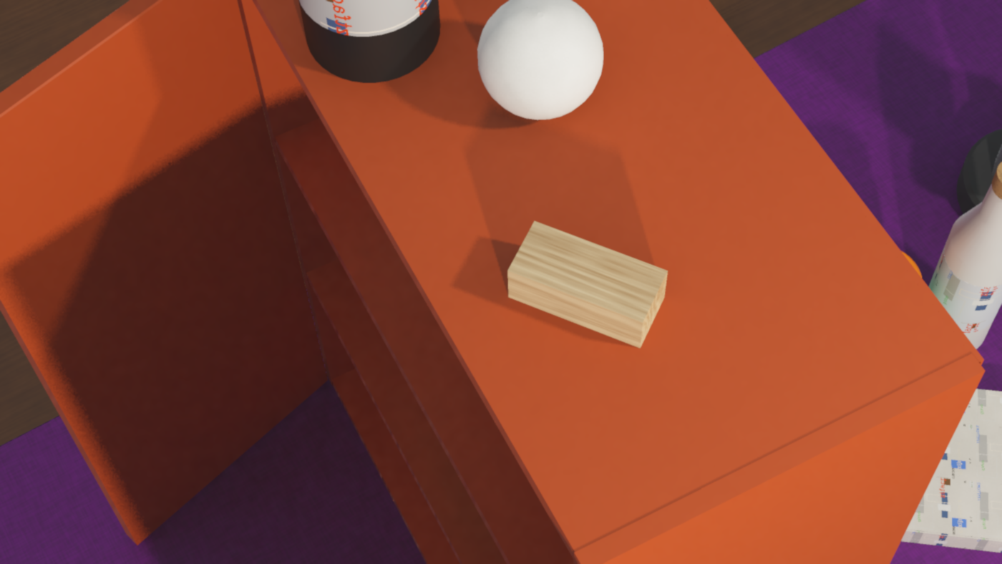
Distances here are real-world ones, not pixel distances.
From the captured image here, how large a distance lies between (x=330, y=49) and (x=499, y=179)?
4.63 inches

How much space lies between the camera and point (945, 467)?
1338 mm

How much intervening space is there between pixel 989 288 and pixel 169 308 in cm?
64.8

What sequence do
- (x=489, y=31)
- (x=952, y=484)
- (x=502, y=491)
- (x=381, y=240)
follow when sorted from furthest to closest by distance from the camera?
(x=952, y=484), (x=381, y=240), (x=502, y=491), (x=489, y=31)

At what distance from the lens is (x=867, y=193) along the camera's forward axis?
1.505 meters

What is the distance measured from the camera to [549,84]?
84.2 centimetres

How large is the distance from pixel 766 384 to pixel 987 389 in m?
0.662

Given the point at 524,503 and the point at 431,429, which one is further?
the point at 431,429

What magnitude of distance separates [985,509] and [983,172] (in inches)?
12.74

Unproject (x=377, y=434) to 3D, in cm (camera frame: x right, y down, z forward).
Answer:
(-10.4, 12.8, 137.7)

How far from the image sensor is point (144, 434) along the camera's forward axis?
1235 millimetres

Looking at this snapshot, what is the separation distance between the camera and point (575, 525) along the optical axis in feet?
2.518

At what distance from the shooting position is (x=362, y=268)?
1.049 metres

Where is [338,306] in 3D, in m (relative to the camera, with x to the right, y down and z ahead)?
(-0.122, 0.019, 1.239)

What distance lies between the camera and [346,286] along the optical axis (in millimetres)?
1248

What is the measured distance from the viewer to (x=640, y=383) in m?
0.805
